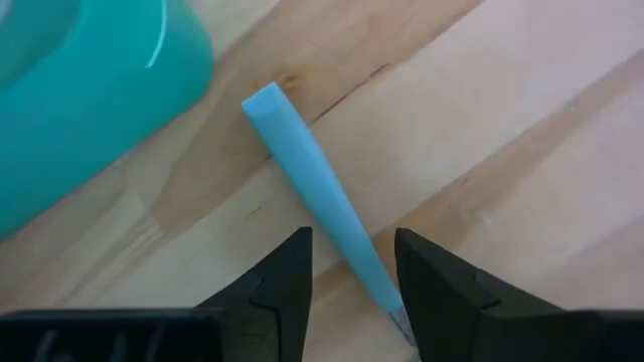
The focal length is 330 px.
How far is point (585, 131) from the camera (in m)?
0.11
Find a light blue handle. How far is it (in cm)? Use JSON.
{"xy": [276, 120], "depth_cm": 10.7}
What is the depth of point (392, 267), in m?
0.12
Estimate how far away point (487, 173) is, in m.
0.12
